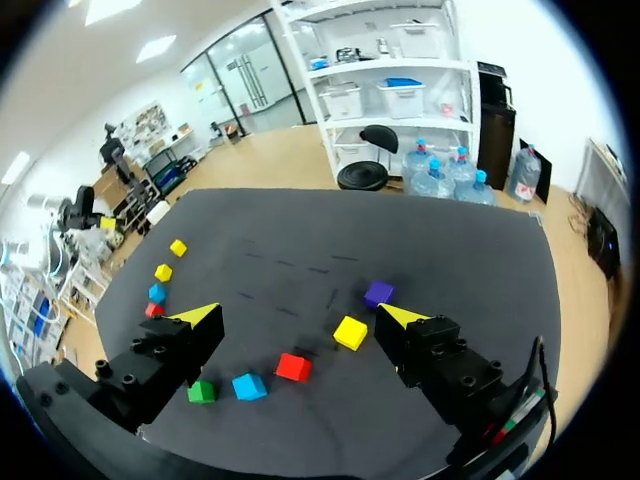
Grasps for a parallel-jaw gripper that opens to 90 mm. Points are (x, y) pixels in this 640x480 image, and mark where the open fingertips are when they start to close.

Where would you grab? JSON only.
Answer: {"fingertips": [[289, 385], [303, 353]]}

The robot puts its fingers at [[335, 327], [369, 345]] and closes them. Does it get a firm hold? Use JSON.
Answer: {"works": true}

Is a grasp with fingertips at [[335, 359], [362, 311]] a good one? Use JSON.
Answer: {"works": true}

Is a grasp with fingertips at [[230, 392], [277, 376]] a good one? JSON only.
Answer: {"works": true}

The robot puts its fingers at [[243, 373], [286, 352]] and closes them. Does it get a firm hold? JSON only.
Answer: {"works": false, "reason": "slips"}

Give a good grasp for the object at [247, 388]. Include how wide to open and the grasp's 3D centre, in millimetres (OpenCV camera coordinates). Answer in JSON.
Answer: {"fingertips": [[234, 373], [275, 404]], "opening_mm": 78, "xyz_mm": [-71, 207, 219]}

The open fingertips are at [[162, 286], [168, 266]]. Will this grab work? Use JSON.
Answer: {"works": true}

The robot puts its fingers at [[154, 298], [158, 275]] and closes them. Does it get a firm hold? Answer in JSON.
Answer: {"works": false, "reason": "slips"}

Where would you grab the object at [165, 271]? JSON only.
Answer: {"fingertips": [[163, 285], [170, 265]]}

